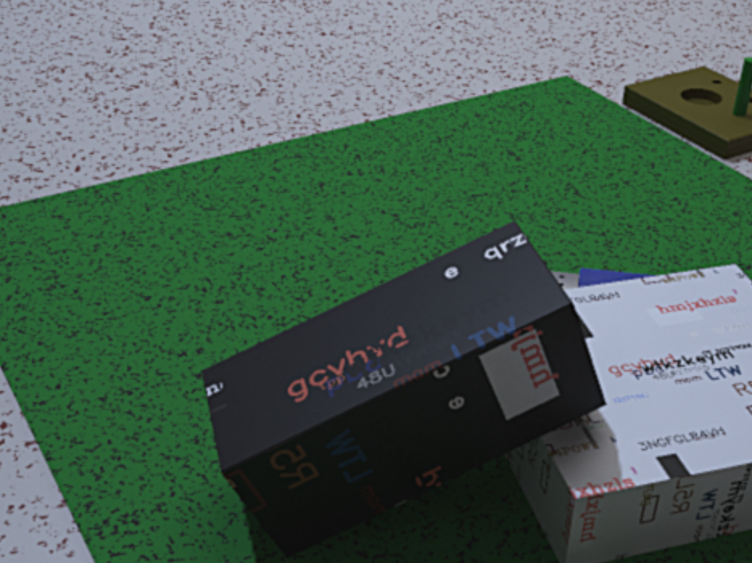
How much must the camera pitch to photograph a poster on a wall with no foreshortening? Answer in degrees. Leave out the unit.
33
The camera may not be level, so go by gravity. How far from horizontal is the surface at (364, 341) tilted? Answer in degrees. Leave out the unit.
21
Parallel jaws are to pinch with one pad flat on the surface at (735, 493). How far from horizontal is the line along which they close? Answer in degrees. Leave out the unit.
0
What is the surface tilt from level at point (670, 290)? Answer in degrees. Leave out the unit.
0
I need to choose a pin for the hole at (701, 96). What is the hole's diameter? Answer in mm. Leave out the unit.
21
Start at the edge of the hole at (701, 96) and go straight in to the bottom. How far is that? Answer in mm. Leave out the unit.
5
